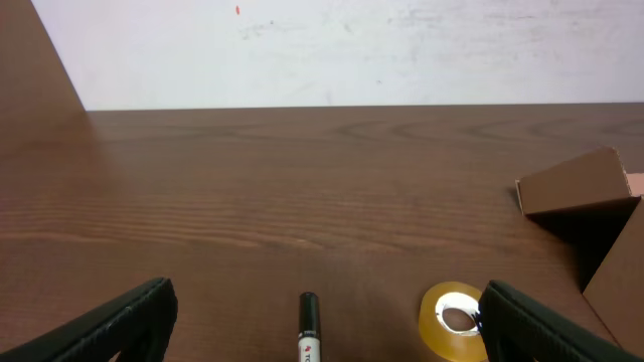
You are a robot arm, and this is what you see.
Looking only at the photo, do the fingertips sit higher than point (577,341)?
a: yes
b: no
a: yes
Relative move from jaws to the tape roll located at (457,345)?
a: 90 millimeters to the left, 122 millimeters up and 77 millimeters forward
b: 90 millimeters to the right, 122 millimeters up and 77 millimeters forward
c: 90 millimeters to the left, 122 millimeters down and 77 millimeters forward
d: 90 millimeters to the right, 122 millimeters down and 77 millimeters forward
d: 90 millimeters to the right, 122 millimeters down and 77 millimeters forward
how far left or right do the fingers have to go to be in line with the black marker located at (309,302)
11 millimeters to the left
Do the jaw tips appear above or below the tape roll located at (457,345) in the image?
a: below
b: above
b: above
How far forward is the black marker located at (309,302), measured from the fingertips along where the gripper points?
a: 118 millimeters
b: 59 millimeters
a: 118 millimeters
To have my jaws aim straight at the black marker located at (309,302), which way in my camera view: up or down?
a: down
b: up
a: down
